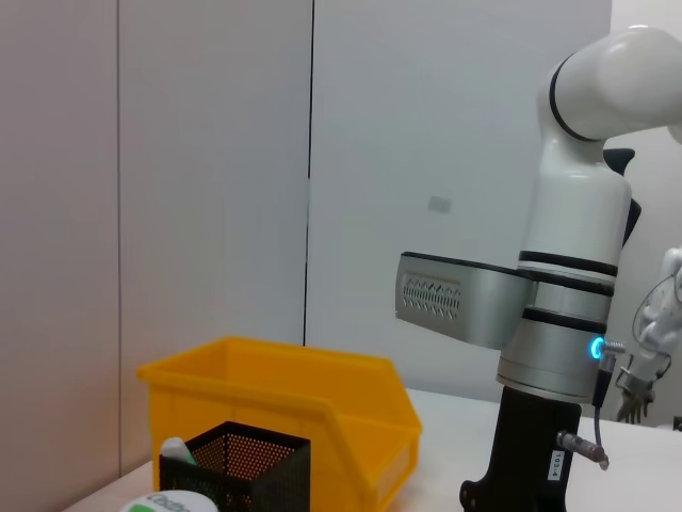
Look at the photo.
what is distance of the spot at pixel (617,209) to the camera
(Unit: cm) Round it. Roughly 41 cm.
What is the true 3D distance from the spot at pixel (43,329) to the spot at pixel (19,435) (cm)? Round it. I'd say 8 cm.
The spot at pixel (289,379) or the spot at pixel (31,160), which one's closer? The spot at pixel (31,160) is nearer.
